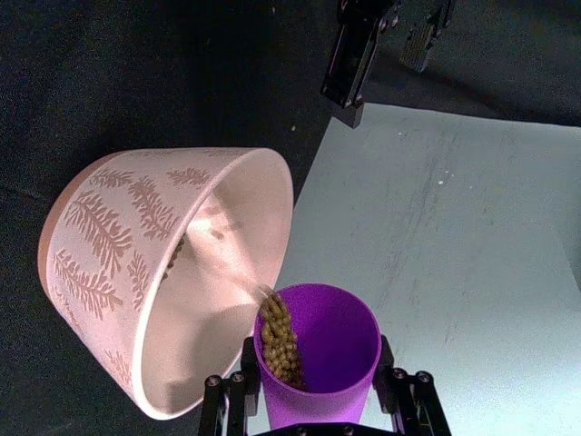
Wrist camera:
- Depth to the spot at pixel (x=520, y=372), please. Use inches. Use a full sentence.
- From the lens, the spot at pixel (x=520, y=372) is about 24.6 inches away.
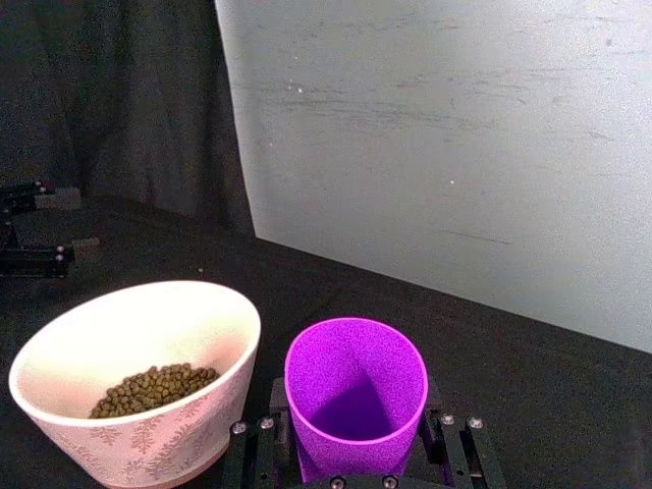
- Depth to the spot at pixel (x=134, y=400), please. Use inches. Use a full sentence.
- From the lens, the spot at pixel (x=134, y=400) is about 10.4 inches away.
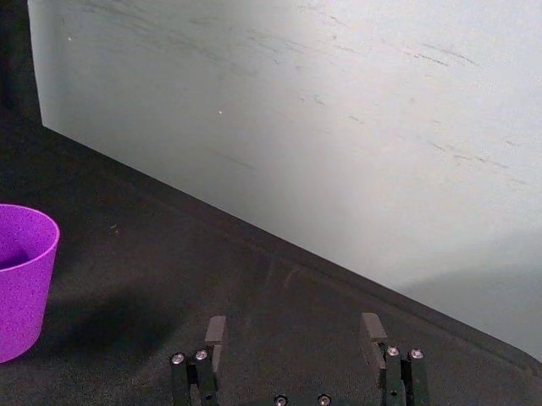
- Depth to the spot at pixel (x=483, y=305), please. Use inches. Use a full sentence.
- From the lens, the spot at pixel (x=483, y=305) is about 27.1 inches away.
